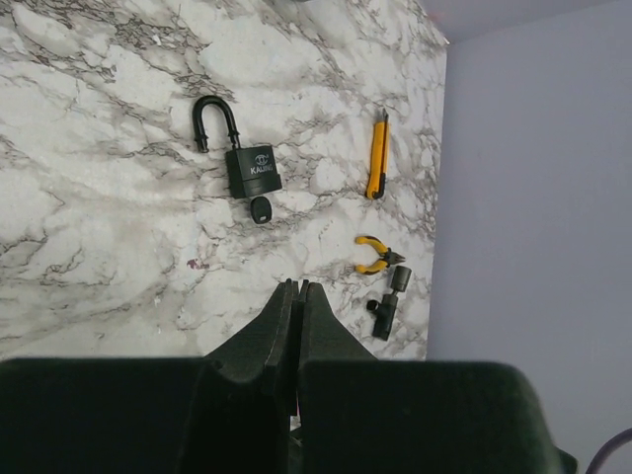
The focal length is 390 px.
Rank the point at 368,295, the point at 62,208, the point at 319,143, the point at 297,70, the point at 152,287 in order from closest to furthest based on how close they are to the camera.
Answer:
the point at 62,208 < the point at 152,287 < the point at 297,70 < the point at 319,143 < the point at 368,295

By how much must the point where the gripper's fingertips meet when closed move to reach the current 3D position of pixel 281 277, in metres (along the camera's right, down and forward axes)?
(-0.038, 0.024, 0.313)

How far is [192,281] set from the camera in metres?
0.366

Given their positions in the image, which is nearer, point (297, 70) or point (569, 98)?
point (297, 70)

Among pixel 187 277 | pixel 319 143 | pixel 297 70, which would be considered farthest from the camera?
pixel 319 143

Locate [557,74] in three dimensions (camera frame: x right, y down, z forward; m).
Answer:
(0.455, -0.320, 0.731)

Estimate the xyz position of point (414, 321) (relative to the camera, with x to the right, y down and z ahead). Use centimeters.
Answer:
(18.8, 15.8, 76.9)

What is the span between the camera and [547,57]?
0.743 m

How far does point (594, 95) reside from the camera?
69.3 cm

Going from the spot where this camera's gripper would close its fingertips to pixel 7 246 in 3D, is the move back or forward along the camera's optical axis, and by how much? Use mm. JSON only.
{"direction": "forward", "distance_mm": 104}

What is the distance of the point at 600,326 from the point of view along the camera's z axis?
664mm

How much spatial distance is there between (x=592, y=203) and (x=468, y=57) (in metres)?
0.402

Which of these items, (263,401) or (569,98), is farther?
(569,98)

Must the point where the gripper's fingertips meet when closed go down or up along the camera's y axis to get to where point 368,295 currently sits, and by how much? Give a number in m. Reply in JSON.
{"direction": "down", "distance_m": 0.068}

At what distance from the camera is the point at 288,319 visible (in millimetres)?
101

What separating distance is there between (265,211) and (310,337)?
330 mm

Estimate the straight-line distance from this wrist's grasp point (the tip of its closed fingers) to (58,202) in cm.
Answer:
22.5

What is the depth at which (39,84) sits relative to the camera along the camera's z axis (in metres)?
0.263

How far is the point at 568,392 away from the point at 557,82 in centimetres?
57.6

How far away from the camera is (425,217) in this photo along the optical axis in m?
0.784

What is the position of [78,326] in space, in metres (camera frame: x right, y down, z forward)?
(-0.182, 0.064, 0.289)

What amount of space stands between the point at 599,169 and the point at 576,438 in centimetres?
47.8

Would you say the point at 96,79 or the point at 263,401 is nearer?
the point at 263,401

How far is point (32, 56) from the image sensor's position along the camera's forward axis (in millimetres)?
259

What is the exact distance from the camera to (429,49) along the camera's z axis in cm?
76.3

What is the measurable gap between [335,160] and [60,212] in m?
0.344

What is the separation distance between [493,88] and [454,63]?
11.1cm
